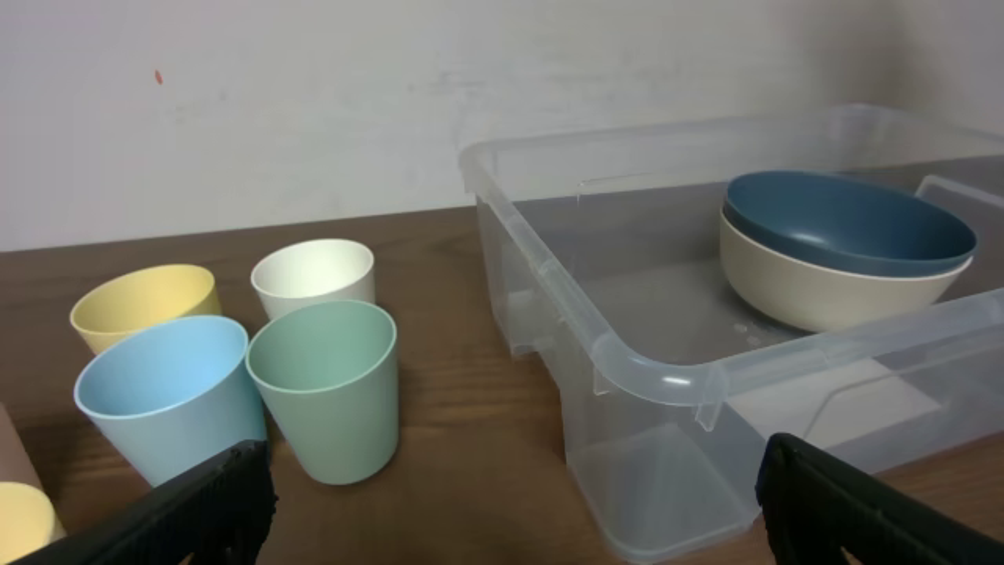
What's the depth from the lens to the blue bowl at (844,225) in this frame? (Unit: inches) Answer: 17 inches
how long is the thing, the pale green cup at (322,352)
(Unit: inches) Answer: 4 inches
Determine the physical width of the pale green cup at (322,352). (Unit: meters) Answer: 0.07 meters
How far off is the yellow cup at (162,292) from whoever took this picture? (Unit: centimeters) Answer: 34 centimeters
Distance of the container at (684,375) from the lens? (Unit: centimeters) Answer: 16 centimeters
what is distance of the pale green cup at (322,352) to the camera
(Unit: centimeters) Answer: 31 centimeters
